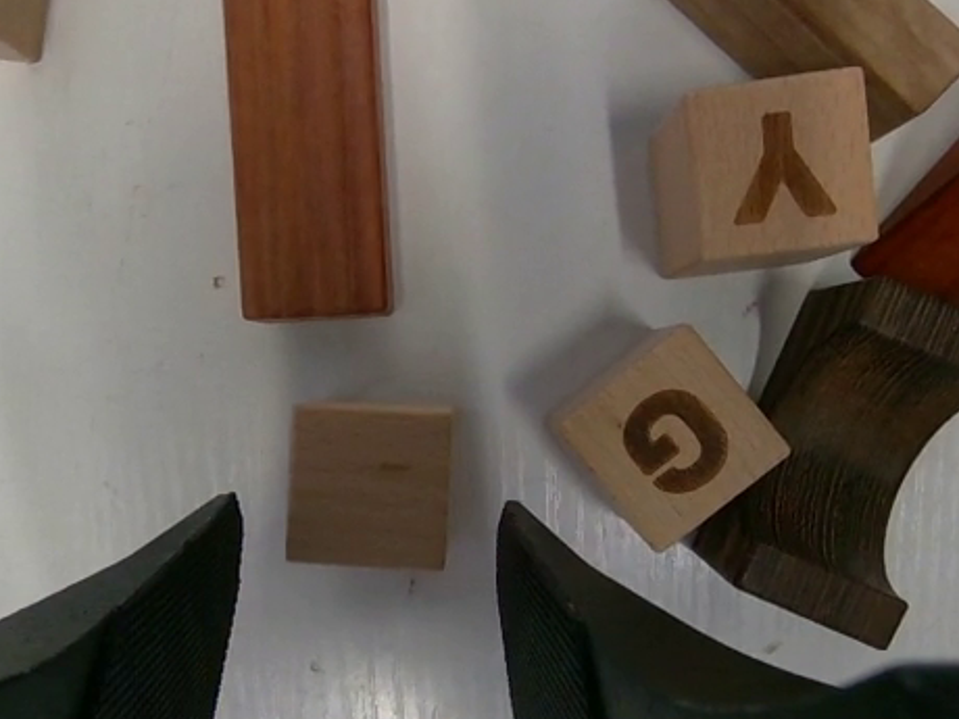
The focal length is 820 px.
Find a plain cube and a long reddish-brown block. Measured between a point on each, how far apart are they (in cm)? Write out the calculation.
Plain cube: at (370, 486), depth ≈ 14.9 cm
Long reddish-brown block: at (307, 115), depth ≈ 16.0 cm
Offset across the image ≈ 7.3 cm
Depth offset = 16.0 - 14.9 = 1.1 cm
Distance = √(offset across the image² + depth offset²) = √(7.3² + 1.1²) = 7.4 cm
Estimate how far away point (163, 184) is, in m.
0.18
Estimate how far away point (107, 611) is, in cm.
9.3
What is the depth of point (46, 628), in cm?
8.8
